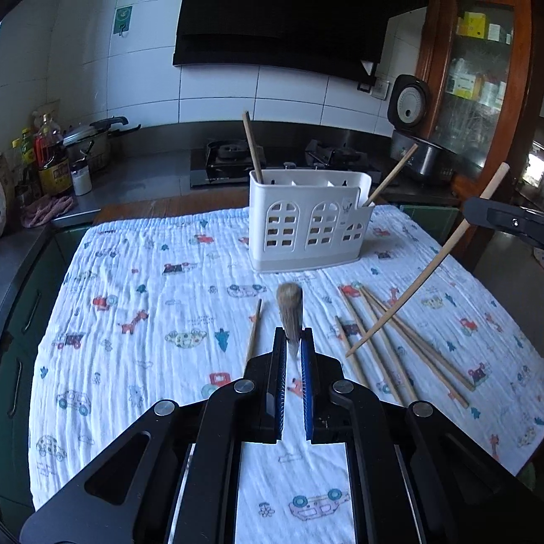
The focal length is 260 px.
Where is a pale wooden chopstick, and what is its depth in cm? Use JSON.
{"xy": [350, 309], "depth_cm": 34.9}
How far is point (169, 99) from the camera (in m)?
0.80
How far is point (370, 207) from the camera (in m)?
0.39
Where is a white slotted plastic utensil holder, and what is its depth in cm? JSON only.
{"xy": [309, 219], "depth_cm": 35.4}
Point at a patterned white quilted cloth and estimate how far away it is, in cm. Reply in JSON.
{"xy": [153, 312], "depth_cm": 30.4}
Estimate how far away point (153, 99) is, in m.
0.77
